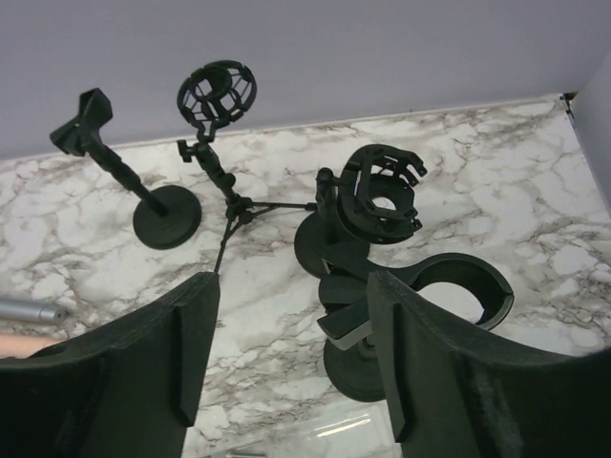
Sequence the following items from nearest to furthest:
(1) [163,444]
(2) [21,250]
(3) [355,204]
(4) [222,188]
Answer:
(1) [163,444] → (3) [355,204] → (4) [222,188] → (2) [21,250]

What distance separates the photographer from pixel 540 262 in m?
0.51

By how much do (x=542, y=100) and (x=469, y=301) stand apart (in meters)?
0.38

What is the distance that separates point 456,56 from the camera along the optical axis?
543mm

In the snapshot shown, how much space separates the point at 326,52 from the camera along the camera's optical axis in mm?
527

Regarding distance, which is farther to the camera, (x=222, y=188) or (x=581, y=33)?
(x=581, y=33)

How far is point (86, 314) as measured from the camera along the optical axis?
21.73 inches

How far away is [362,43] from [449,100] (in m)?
0.20

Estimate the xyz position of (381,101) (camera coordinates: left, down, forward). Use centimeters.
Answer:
(-12.1, -21.4, 61.9)

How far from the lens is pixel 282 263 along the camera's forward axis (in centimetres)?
55.0

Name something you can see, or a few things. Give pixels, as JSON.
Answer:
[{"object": "ring holder", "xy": [458, 297]}]

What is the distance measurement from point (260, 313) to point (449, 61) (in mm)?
460

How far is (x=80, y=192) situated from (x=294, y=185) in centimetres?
37.4

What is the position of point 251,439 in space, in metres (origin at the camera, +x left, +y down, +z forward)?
(0.070, 0.259, 0.462)

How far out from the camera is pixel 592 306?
0.48 meters

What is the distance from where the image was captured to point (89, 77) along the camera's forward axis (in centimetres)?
54.5

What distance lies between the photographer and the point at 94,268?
0.58 meters

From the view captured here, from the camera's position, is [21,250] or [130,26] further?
[21,250]
